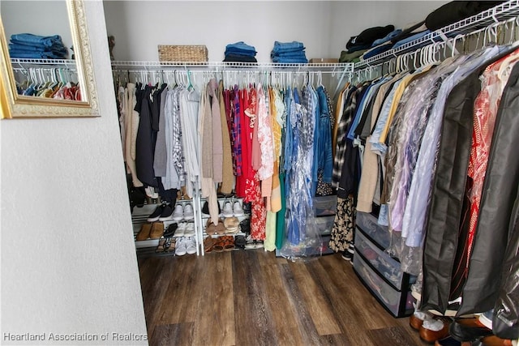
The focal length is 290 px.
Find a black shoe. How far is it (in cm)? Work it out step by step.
Pixel: (468, 330)
Opposite edges: (449, 329), (491, 331)
Size in the image = √((491 − 449)² + (331 − 329)²) = 42 px
Real size ≈ 23.0 cm
Depth = focal length × real size ÷ size in the image = 290 × 23.0 ÷ 42 = 158.8 cm
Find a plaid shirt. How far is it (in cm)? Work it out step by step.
Pixel: (237, 134)
Opposite edges: (237, 85), (238, 176)
Size in the image = √((238 − 237)² + (176 − 85)²) = 91 px
Real size ≈ 76.5 cm
Depth = focal length × real size ÷ size in the image = 290 × 76.5 ÷ 91 = 243.8 cm
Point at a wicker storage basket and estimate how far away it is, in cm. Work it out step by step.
Pixel: (182, 53)
Opposite edges: (159, 53), (207, 53)
Size in the image = 207 − 159 = 48 px
Real size ≈ 42.0 cm
Depth = focal length × real size ÷ size in the image = 290 × 42.0 ÷ 48 = 253.8 cm
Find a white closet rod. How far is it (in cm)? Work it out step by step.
Pixel: (232, 65)
Opposite edges: (112, 65), (352, 68)
Size in the image = √((352 − 112)² + (68 − 65)²) = 240 px
Real size ≈ 211.6 cm
Depth = focal length × real size ÷ size in the image = 290 × 211.6 ÷ 240 = 255.7 cm
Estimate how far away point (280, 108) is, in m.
2.38
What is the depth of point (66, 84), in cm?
124.3
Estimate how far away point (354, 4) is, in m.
2.70
